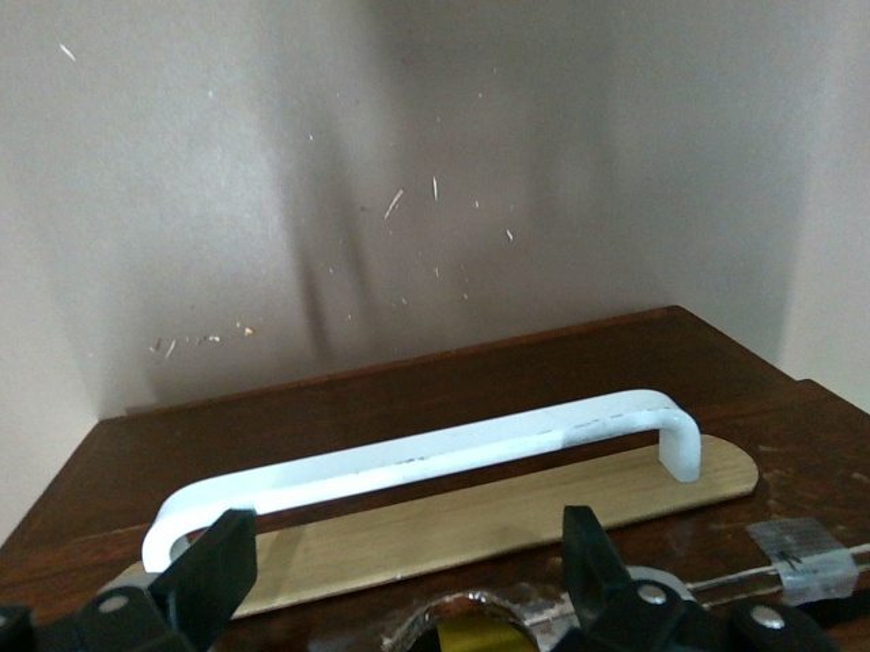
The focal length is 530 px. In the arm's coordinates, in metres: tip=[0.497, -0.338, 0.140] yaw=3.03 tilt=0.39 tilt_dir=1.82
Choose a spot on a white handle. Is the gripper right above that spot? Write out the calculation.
White handle: at (351, 472)
Where the gripper would land: (380, 327)
Error right in the image ≈ -0.015 m
Error up in the image ≈ 0.018 m, ignoring height (the point only appears below the landing spot because of the viewpoint)
Image right, in the arm's axes = (cos(yaw), sin(yaw)) = (cos(3.03), sin(3.03)) = (-0.994, 0.111)
Image up, in the arm's axes = (-sin(yaw), cos(yaw)) = (-0.111, -0.994)
Move = error right * image right + error up * image up = -0.015 * (-0.994, 0.111) + 0.018 * (-0.111, -0.994) = (0.013, -0.020) m
New position = tip + move = (0.497, -0.338) + (0.013, -0.020) = (0.510, -0.358) m
Length of the move = sqrt(0.013^2 + (-0.020)^2) = 0.024 m
Lined up (within 0.02 m)? 0.024 >= 0.02, so no
